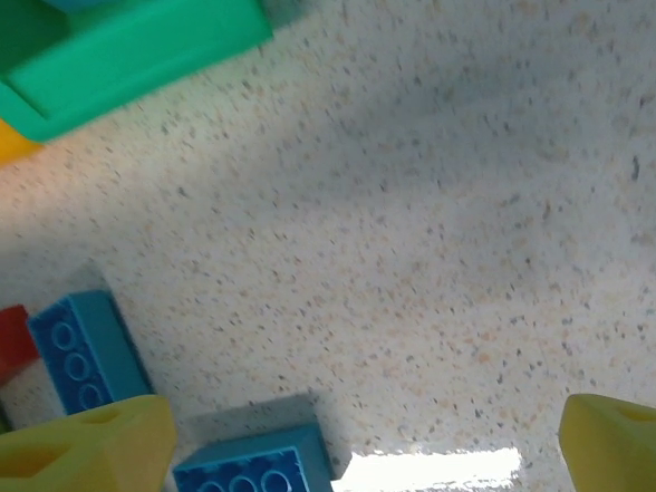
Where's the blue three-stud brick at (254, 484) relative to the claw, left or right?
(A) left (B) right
(A)
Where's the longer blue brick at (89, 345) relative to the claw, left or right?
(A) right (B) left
(B)
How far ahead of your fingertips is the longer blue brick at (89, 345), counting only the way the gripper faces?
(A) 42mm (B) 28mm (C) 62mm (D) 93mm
(D)
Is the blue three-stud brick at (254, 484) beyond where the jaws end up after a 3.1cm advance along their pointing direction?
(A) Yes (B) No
(A)
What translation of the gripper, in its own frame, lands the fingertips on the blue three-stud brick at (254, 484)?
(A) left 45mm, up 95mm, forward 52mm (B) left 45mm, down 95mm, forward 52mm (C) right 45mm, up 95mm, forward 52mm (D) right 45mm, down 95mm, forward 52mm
(B)
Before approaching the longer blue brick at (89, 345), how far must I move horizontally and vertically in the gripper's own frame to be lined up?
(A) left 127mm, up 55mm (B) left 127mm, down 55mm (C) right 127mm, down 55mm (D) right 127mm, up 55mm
(B)
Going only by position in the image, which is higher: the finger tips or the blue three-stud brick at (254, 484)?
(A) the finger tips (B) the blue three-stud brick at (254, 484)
(A)
